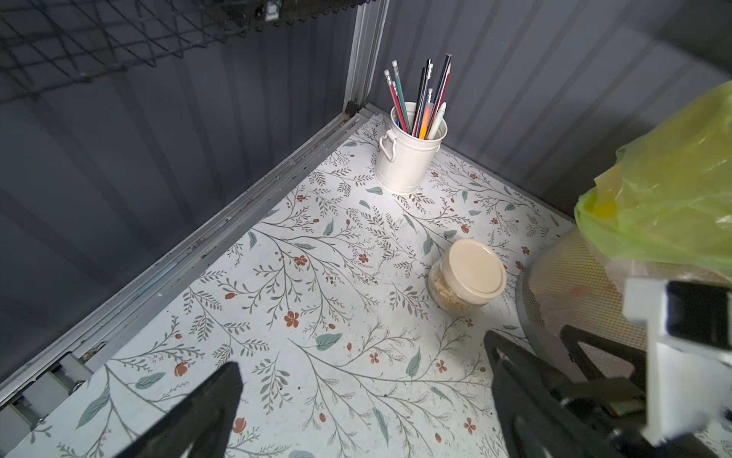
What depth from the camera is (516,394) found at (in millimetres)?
80

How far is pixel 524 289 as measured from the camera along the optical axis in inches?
15.34

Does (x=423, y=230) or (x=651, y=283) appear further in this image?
(x=423, y=230)

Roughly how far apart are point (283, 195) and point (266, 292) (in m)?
0.153

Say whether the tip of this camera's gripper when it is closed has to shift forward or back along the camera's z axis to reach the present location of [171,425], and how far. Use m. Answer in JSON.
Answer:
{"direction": "back", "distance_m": 0.031}

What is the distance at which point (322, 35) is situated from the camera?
1.425 feet

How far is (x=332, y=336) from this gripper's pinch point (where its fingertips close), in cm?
23.3

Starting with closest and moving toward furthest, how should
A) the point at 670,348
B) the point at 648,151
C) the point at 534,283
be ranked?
the point at 670,348
the point at 648,151
the point at 534,283

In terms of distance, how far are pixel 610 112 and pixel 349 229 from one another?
48.5 centimetres

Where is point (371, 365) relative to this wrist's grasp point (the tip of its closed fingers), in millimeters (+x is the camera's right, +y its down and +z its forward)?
(7, 102, 210)

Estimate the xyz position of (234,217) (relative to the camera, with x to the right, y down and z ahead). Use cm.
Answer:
(-19.4, -1.5, 37.8)

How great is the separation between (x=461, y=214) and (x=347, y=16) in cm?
40.1

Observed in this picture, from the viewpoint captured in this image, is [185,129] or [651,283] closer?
[651,283]

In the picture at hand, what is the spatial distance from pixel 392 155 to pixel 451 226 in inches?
6.25

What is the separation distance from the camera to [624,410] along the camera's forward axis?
0.536 ft

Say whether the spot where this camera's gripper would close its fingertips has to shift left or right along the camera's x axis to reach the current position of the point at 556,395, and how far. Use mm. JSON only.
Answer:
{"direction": "right", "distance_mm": 127}

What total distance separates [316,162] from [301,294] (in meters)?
0.239

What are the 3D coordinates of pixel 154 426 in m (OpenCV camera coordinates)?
(-0.053, 0.047, 0.065)

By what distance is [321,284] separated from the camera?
0.346 meters

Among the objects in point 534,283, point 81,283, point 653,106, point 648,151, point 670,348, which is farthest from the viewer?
point 653,106

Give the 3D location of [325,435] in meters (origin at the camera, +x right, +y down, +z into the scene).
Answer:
(-0.041, 0.197, 0.261)

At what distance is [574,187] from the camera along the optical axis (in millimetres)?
542

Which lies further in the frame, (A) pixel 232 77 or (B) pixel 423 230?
(B) pixel 423 230

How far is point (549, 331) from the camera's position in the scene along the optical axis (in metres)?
0.341

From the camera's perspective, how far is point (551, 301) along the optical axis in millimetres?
341

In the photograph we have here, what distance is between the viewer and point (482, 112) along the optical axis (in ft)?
1.762

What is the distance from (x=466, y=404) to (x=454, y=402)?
15 millimetres
